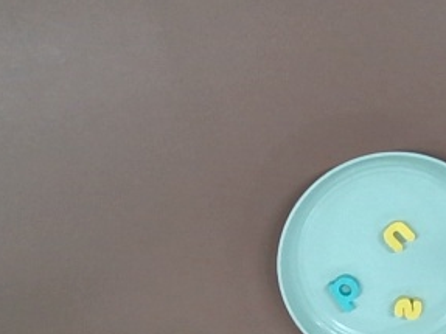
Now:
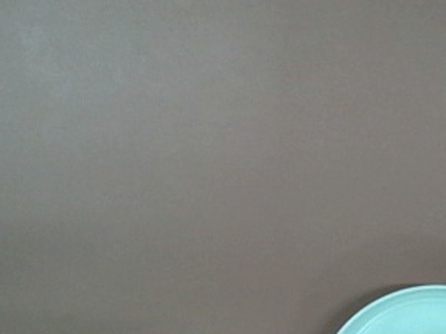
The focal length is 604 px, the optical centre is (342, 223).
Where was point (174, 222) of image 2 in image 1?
[105, 173]
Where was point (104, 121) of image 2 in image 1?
[7, 97]
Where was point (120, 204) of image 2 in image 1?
[50, 171]
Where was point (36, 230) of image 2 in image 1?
out of view
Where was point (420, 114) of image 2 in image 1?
out of view
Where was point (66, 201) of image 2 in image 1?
out of view
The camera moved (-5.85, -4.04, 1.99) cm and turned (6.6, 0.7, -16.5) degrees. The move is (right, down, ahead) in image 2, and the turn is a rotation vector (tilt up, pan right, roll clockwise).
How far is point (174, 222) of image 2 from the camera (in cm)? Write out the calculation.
In image 1: (105, 173)
Lens distortion: small
With the camera's turn undone = (105, 173) rotated by (-6.6, -0.7, 16.5) degrees = (113, 176)
Shift in x = 113 − 174 = -61 px
Pixels from centre = 113 − 342 = -229 px
Depth = (focal length × move right − pixels from centre × move ahead) / shift = (604 × (-5.85) − (-229) × 1.99) / (-61) = (-3533.4 − (-455.71)) / (-61) = -3077.69 / (-61) = 50.5 cm
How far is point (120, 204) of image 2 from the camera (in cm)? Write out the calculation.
In image 1: (50, 171)
Lens distortion: small
With the camera's turn undone = (50, 171) rotated by (-6.6, -0.7, 16.5) degrees = (61, 158)
Shift in x = 61 − 120 = -59 px
Pixels from centre = 61 − 342 = -281 px
Depth = (focal length × move right − pixels from centre × move ahead) / shift = (604 × (-5.85) − (-281) × 1.99) / (-59) = (-3533.4 − (-559.19)) / (-59) = -2974.21 / (-59) = 50.4 cm
